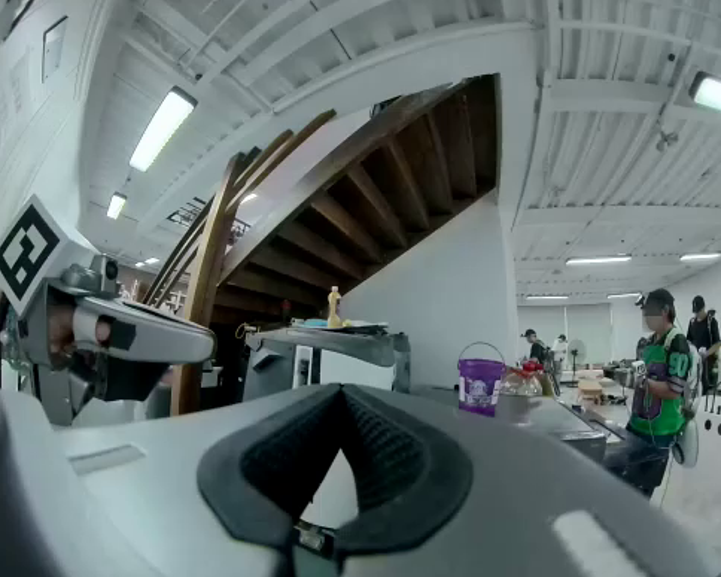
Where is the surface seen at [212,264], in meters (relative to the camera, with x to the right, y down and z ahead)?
(-1.012, -0.154, 1.349)

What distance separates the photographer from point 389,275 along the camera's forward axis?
2.230 meters

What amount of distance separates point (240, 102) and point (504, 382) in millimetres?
2607

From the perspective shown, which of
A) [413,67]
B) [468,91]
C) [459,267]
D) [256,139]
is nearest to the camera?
[413,67]

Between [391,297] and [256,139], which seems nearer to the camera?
[256,139]

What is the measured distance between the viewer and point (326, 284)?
215.8 cm

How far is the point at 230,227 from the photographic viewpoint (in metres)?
1.452

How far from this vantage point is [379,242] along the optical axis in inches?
82.77

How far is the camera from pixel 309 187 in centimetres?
116.9

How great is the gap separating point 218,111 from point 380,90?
53.09 inches

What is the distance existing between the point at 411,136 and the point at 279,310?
181.2 centimetres

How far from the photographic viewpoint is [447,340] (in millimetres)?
1939

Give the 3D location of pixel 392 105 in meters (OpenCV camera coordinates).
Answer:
(0.194, -1.013, 1.027)

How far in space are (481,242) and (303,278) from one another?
1650 mm

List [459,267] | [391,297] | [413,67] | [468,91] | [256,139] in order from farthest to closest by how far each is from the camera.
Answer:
[391,297] → [459,267] → [256,139] → [468,91] → [413,67]

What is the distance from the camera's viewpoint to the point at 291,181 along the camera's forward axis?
4.637 feet

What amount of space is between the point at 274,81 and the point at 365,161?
90.4 cm

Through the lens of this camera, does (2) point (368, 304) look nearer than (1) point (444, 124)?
No

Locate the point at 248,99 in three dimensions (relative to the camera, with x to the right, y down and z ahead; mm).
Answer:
(-835, -1428, 1249)

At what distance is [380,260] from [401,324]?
648 millimetres

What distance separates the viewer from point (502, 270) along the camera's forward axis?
185.4cm

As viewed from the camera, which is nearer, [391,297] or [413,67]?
[413,67]

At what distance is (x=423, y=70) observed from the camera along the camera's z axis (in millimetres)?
857
